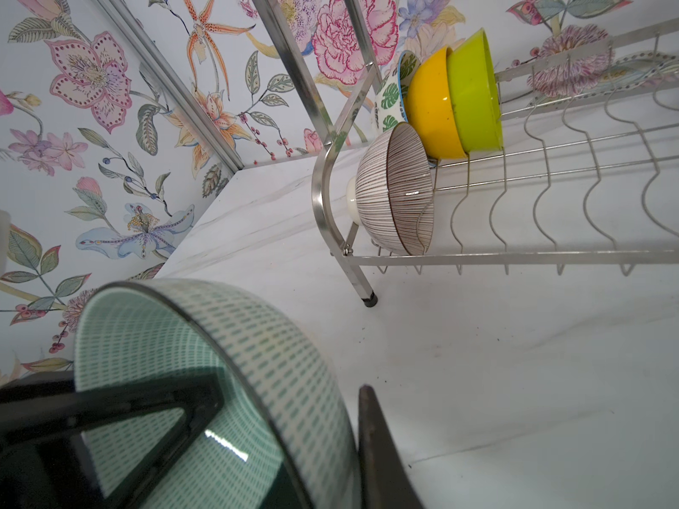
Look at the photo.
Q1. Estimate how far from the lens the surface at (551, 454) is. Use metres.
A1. 0.196 metres.

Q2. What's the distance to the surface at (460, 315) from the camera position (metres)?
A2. 0.275 metres.

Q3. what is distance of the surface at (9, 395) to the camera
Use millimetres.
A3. 108 millimetres.

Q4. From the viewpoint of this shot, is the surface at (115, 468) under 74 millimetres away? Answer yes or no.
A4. No.

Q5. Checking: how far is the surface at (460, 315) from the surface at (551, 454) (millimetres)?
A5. 108 millimetres.

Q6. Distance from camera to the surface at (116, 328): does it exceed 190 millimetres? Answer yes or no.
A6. No.

